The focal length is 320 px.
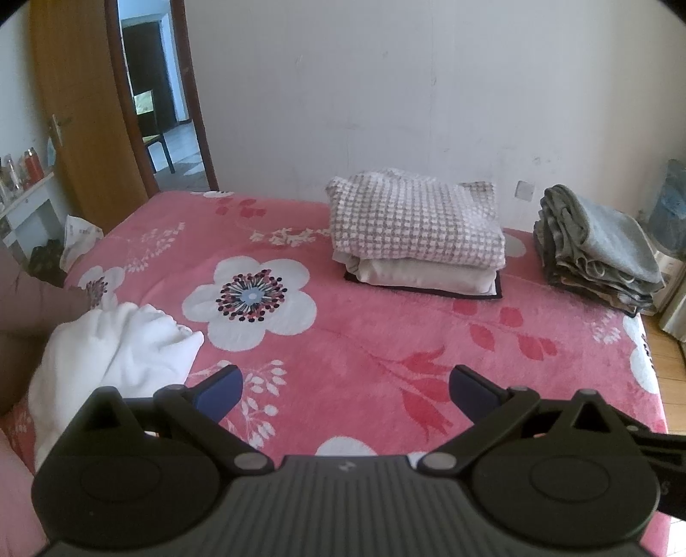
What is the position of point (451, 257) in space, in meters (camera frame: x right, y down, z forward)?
(0.173, -0.059, 0.499)

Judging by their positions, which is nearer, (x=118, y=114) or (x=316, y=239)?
(x=316, y=239)

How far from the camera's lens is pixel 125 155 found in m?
1.739

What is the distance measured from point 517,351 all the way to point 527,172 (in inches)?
43.79

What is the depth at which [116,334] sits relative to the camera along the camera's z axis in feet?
1.231

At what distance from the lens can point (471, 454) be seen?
0.203 ft

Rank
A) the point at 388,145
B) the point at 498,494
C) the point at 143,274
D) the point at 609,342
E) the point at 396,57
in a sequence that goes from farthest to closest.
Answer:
the point at 388,145, the point at 396,57, the point at 143,274, the point at 609,342, the point at 498,494

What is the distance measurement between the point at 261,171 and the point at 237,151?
0.210m

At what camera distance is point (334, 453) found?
360 millimetres

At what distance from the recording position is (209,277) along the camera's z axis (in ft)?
1.968

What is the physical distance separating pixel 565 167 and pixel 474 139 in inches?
17.30

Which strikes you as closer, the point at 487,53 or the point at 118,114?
the point at 487,53

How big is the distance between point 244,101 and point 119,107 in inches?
39.81

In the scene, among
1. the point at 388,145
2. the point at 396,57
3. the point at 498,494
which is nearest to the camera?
the point at 498,494

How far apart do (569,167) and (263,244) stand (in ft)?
4.301

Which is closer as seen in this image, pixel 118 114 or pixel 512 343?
pixel 512 343

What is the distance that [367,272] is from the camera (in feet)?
1.804

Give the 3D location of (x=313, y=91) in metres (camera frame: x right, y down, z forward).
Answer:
(-0.157, -0.983, 1.324)

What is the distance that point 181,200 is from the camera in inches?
34.57

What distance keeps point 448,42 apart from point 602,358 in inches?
49.14

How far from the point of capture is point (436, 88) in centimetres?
111.1

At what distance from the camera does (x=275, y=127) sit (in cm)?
153.7

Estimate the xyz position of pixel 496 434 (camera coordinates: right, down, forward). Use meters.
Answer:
(0.038, 0.036, 0.069)
